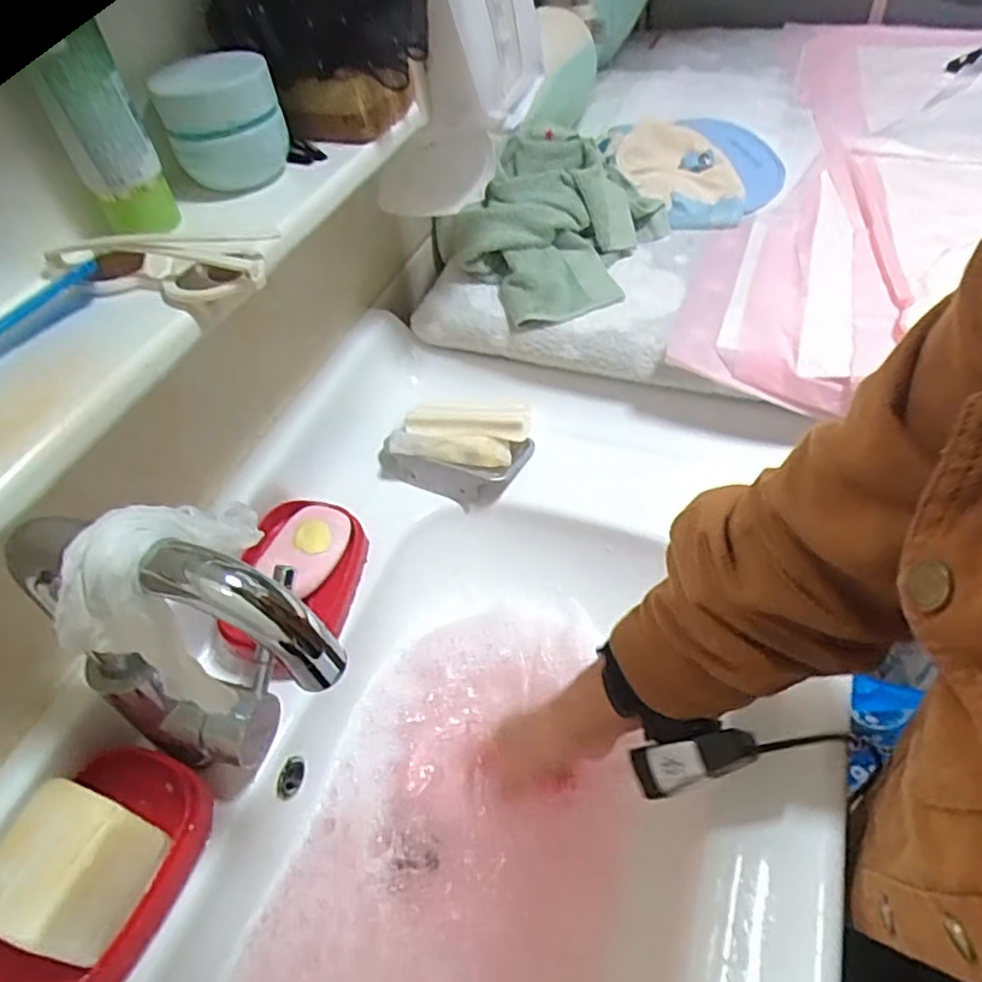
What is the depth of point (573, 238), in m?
0.650
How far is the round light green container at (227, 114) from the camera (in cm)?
39.9
